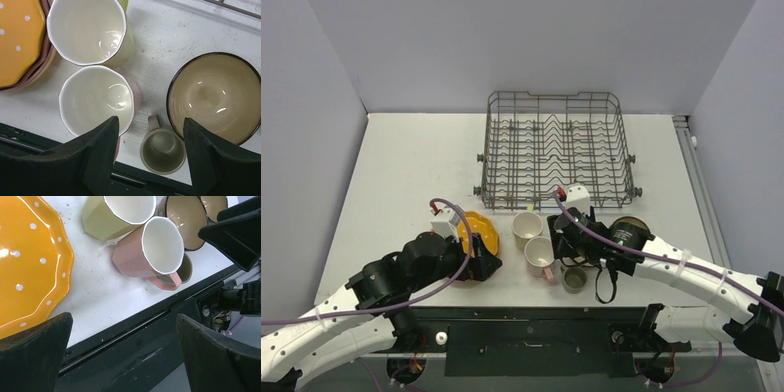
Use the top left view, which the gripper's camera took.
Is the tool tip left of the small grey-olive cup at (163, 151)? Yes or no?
yes
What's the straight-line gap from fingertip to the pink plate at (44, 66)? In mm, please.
208mm
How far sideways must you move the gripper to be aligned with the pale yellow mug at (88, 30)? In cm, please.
7.7cm left
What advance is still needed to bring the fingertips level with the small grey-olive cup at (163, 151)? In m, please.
0.041m
